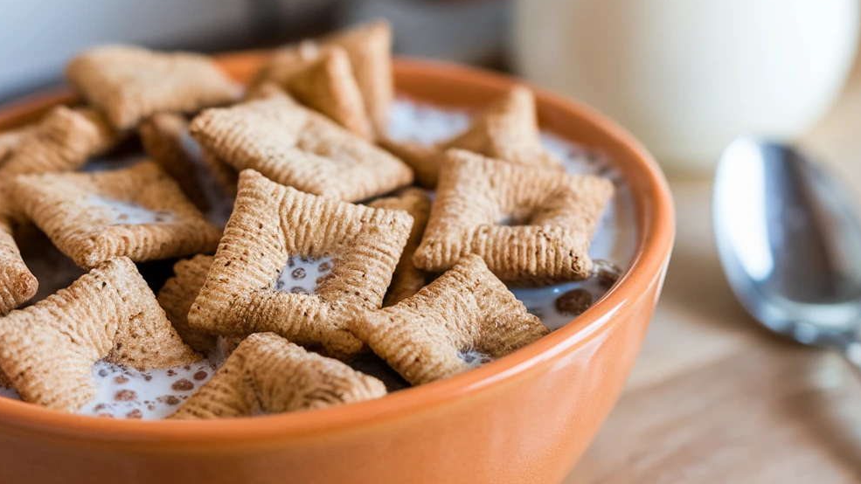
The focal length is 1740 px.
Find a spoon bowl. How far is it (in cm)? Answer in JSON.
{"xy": [795, 245], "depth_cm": 38.5}
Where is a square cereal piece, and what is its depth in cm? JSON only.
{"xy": [82, 335], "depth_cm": 29.3}
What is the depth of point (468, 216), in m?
0.312
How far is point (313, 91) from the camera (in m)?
0.346
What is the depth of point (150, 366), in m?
0.297
